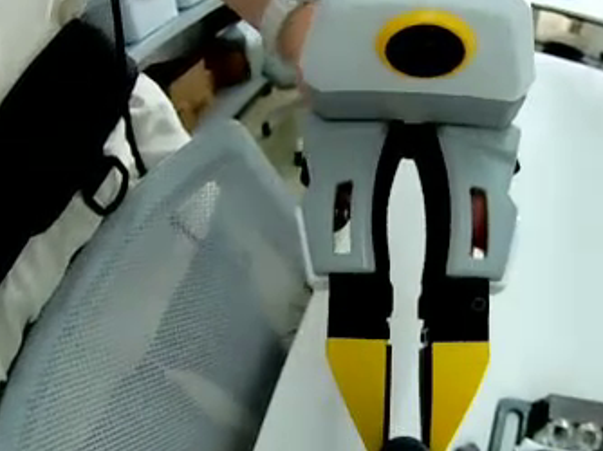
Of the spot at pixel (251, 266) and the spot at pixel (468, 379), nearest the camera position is the spot at pixel (468, 379).
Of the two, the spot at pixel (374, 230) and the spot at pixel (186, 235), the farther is the spot at pixel (186, 235).
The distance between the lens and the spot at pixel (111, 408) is 22.7 centimeters.
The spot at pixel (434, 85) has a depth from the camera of 11.0 centimeters.
